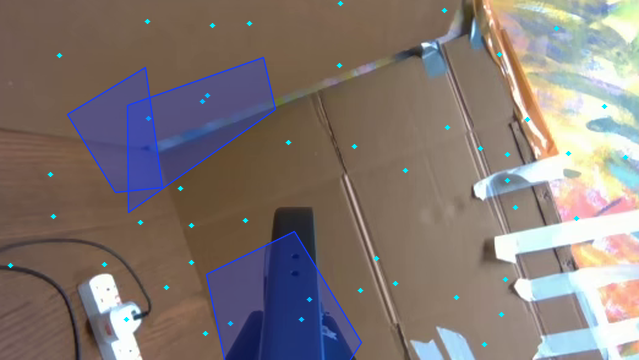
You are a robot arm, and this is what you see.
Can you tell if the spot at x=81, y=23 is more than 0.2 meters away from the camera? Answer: Yes
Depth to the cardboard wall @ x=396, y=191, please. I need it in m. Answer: Approximately 0.952 meters
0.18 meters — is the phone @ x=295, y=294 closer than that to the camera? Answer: Yes
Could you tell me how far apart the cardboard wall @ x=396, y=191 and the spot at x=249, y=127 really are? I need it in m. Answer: Approximately 0.390 meters
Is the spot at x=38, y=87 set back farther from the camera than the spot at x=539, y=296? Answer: No
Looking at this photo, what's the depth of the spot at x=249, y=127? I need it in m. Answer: Approximately 0.987 meters
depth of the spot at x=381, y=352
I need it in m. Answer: Approximately 0.951 meters
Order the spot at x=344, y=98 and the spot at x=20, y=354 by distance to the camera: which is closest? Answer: The spot at x=20, y=354
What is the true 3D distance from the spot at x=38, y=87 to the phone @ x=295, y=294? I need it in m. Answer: Approximately 0.578 meters
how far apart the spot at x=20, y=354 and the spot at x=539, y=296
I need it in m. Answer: Approximately 0.996 meters
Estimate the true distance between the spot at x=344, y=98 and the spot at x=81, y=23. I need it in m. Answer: Approximately 0.633 meters
